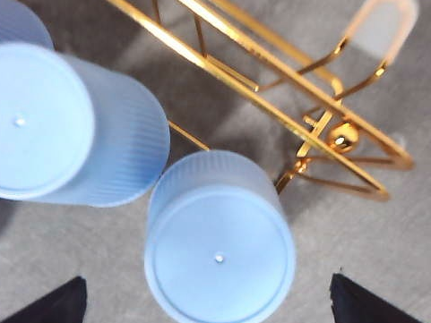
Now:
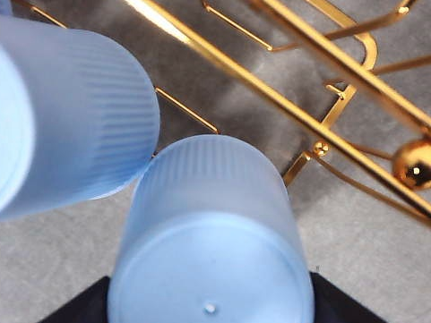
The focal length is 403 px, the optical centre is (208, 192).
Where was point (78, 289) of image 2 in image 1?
[92, 294]
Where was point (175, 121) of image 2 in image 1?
[179, 148]
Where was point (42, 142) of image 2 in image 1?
[99, 136]
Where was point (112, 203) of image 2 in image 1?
[125, 216]
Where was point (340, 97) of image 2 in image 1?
[315, 127]
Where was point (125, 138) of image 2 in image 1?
[147, 148]
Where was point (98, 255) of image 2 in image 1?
[111, 262]
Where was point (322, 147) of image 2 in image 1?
[301, 165]
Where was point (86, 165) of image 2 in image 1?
[121, 162]
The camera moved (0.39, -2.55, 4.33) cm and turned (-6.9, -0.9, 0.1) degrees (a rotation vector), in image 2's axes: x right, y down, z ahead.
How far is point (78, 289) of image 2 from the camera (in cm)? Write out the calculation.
In image 1: (92, 294)
Lens distortion: small
Without the rotation = (92, 294) rotated by (6.9, 0.9, -0.1) degrees = (101, 244)
Shift in y = 244 - 289 = -45 px
Pixels from centre = 244 - 192 = 52 px
Depth = (focal length * move down - pixels from centre * move ahead) / shift = (403 * (-2.55) - 52 * 4.33) / (-45) = (-1027.65 - 225.16) / (-45) = -1252.81 / (-45) = 27.8 cm
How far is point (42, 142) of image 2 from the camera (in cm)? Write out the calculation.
In image 1: (99, 136)
Lens distortion: small
Without the rotation = (99, 136) rotated by (6.9, 0.9, -0.1) degrees = (103, 86)
Shift in x = 103 - 42 = 61 px
Pixels from centre = 103 - 208 = -105 px
Depth = (focal length * move right - pixels from centre * move ahead) / shift = (403 * 0.39 - (-105) * 4.33) / 61 = (157.17 - (-454.65)) / 61 = 611.82 / 61 = 10.0 cm
